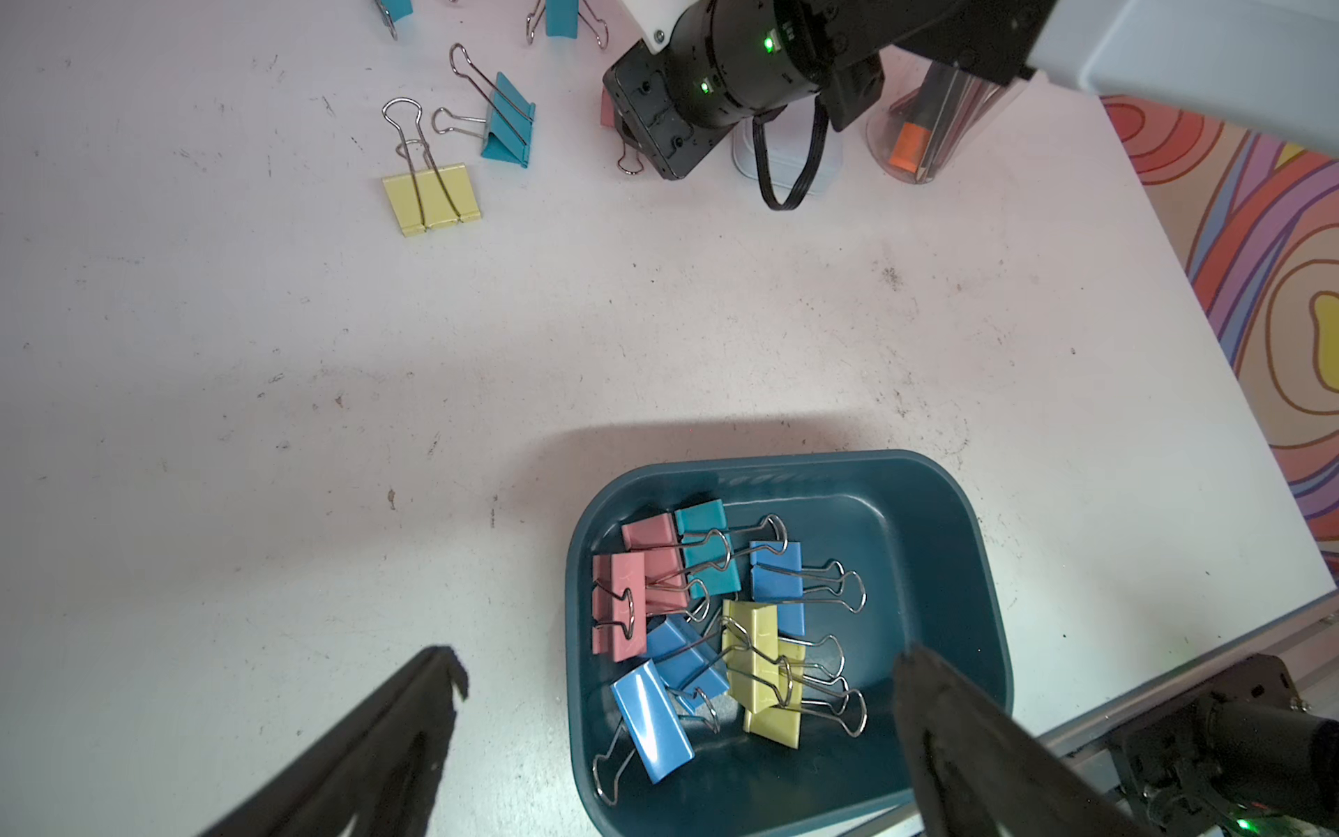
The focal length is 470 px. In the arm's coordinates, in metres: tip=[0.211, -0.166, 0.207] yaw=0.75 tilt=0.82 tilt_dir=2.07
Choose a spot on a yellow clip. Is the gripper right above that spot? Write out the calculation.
Yellow clip: at (755, 675)
Where the gripper would land: (592, 616)
Error right in the image ≈ 0.090 m
Error up in the image ≈ -0.031 m
Image right, in the arm's axes = (cos(yaw), sin(yaw)) = (cos(0.75), sin(0.75)) = (0.732, 0.682)
Image up, in the arm's axes = (-sin(yaw), cos(yaw)) = (-0.682, 0.732)
Move = error right × image right + error up × image up = 0.090 × (0.732, 0.682) + (-0.031) × (-0.682, 0.732) = (0.087, 0.039) m
Goal = tip + move = (0.211, -0.166) + (0.087, 0.039) = (0.298, -0.127) m
Length of the move = √(0.087² + 0.039²) = 0.095 m
Lined up (within 0.02 m)? 0.095 ≥ 0.02, so no
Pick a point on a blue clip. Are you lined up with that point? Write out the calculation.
Blue clip: at (774, 588)
Where the gripper would land: (592, 616)
Error right in the image ≈ 0.111 m
Error up in the image ≈ 0.012 m
Image right, in the arm's axes = (cos(yaw), sin(yaw)) = (cos(0.75), sin(0.75)) = (0.732, 0.682)
Image up, in the arm's axes = (-sin(yaw), cos(yaw)) = (-0.682, 0.732)
Move = error right × image right + error up × image up = 0.111 × (0.732, 0.682) + 0.012 × (-0.682, 0.732) = (0.073, 0.084) m
Goal = tip + move = (0.211, -0.166) + (0.073, 0.084) = (0.284, -0.082) m
Length of the move = √(0.073² + 0.084²) = 0.111 m
Lined up (within 0.02 m)? 0.111 ≥ 0.02, so no
